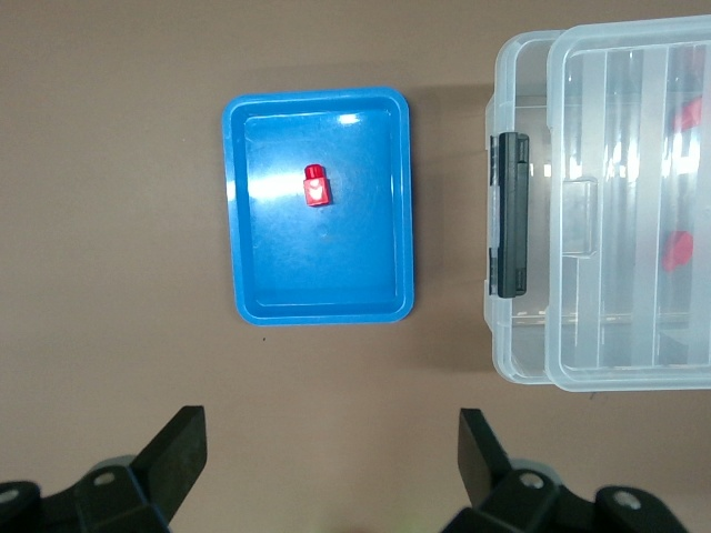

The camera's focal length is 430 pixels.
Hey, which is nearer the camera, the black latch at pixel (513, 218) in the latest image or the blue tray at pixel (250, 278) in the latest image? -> The black latch.
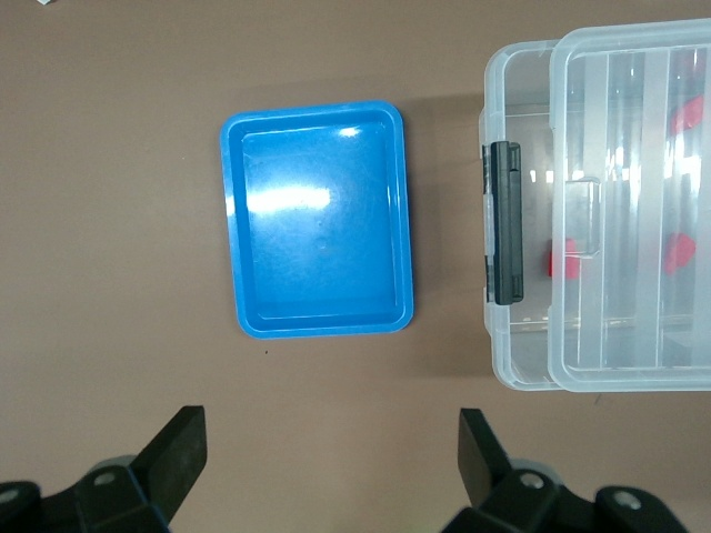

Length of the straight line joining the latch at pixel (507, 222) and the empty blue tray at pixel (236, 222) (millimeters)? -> Approximately 384 mm.
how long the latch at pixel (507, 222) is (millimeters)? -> Approximately 178 mm.
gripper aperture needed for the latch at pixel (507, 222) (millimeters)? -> Approximately 38 mm.
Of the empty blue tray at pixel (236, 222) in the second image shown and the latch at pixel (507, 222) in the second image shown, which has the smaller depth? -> The latch.
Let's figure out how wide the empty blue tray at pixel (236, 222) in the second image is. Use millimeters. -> Approximately 269 mm.
